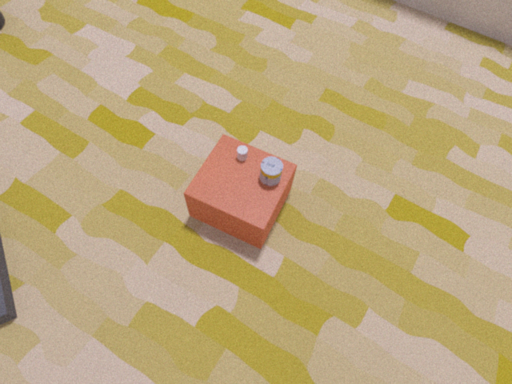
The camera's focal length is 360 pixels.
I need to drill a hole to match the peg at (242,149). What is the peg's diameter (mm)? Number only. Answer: 9
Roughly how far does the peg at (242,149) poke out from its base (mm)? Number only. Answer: 10
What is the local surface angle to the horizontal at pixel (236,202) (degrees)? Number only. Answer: 0
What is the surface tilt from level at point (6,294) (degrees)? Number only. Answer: 89
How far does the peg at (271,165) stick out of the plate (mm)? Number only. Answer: 16
